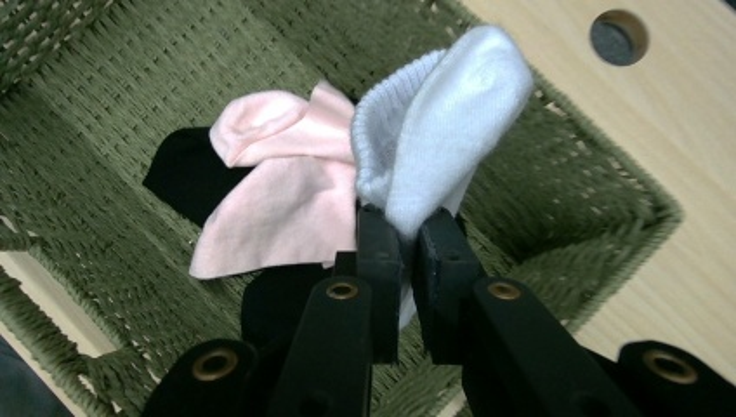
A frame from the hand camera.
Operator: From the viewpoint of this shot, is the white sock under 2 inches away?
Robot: no
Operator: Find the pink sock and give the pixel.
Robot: (276, 186)
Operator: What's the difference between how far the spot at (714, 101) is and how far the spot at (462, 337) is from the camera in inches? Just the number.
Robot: 9.0
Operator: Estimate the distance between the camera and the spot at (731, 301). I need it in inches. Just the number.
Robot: 11.5
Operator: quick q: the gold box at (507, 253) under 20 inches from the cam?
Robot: no gold box visible
